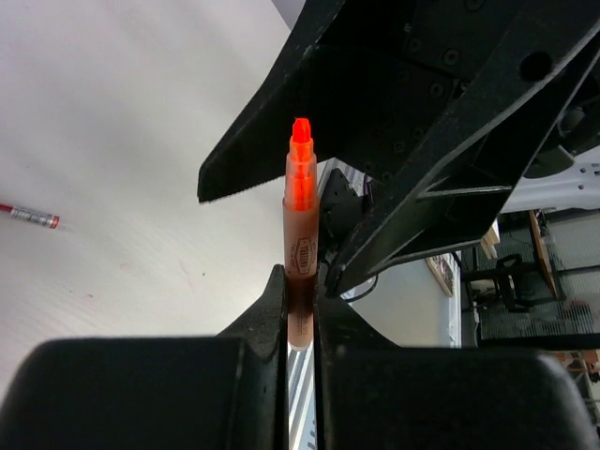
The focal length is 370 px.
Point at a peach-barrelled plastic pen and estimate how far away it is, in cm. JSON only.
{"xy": [301, 197], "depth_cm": 10.6}
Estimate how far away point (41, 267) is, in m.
0.230
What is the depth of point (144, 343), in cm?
3.4
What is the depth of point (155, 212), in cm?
30.5
